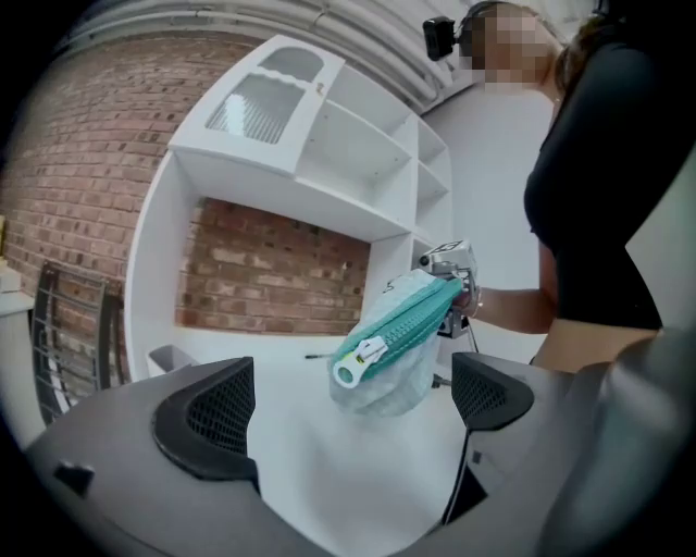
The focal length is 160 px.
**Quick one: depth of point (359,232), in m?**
0.627 meters.

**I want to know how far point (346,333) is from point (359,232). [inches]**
About 18.8 inches.

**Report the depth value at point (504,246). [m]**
The camera is 0.637 meters from point (504,246).

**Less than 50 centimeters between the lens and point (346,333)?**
no

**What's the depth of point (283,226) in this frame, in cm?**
61.2 centimeters.

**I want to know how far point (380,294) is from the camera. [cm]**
The depth is 62.8 centimeters.

